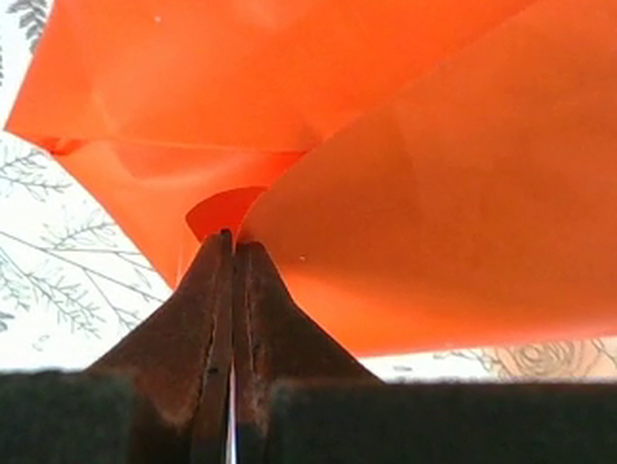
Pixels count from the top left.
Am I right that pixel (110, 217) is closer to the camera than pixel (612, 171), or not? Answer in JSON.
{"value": false}
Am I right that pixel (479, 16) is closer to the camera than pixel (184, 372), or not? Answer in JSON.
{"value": false}
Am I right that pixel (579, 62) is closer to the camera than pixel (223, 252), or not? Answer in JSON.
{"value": false}
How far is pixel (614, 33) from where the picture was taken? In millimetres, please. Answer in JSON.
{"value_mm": 161}
